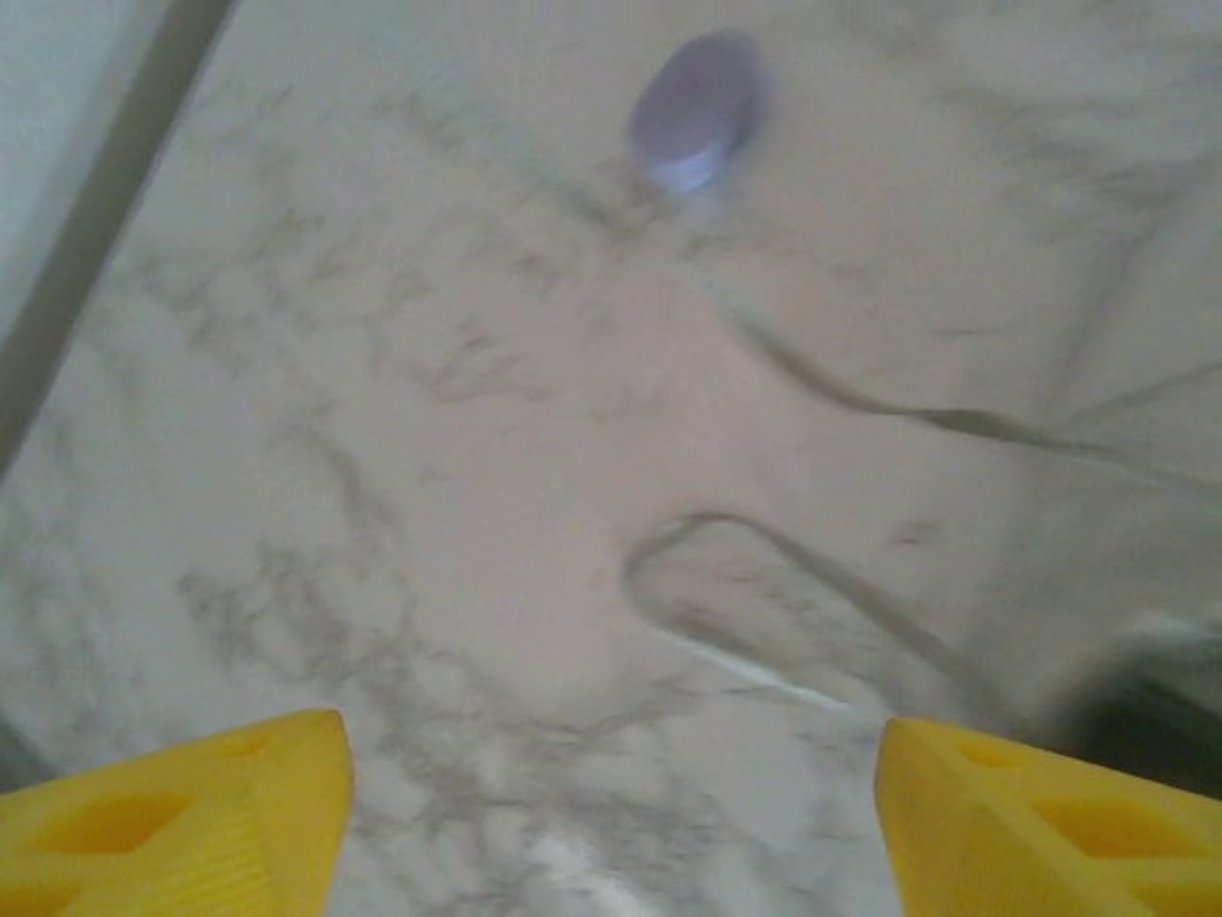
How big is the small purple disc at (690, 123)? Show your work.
Real span ~ 6.2 cm
Endpoints: (649, 178), (751, 42)
Span in pixels = sqrt((751 - 649)**2 + (178 - 42)**2) = 170 px
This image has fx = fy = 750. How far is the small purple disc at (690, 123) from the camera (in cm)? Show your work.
Distance from the camera = focal length * real span / span in pixels = 750 * 6.2 / 170 = 27.4 cm
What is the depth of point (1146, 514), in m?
0.168
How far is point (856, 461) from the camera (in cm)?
26.4
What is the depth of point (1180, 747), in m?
0.167
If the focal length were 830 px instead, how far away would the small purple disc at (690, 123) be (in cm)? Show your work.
Distance from the camera = focal length * real span / span in pixels = 830 * 6.2 / 170 = 30.3 cm
